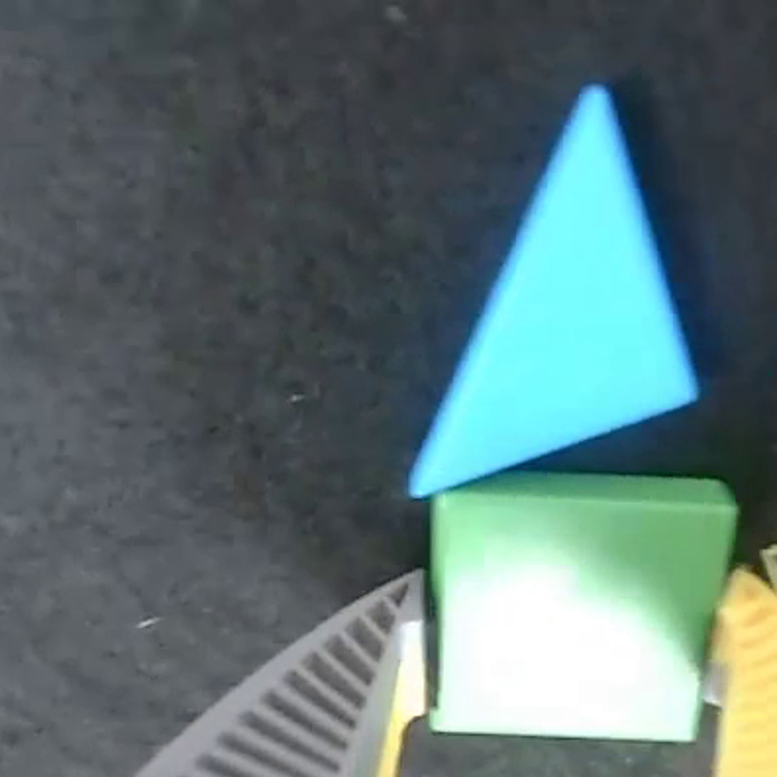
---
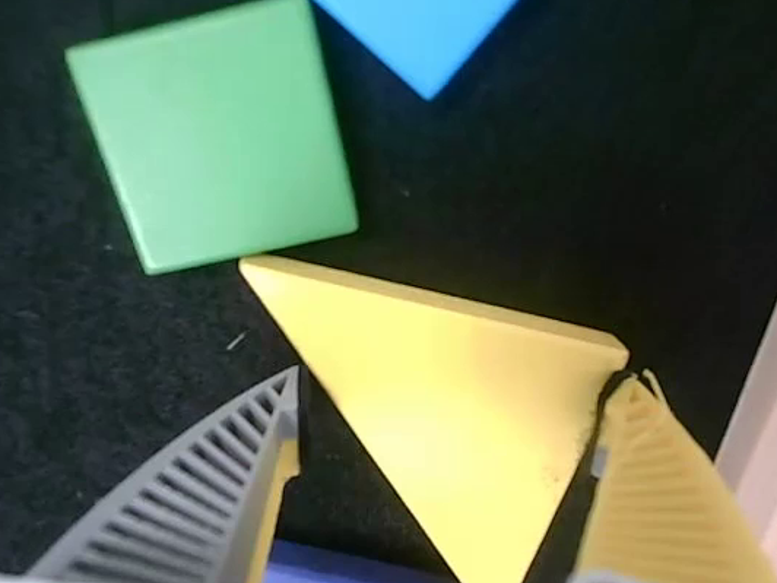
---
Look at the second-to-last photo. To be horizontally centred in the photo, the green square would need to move left.
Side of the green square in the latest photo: left.
